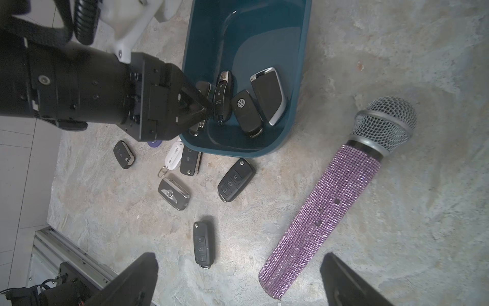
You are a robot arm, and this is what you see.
With 5 centimeters more along my pointing direction, would I still be short of the purple rhinestone microphone? Answer yes or no. -> yes
Could you tell me how far to the left or right the purple rhinestone microphone is from the fingers in centimetres? Round it. -> 10 centimeters right
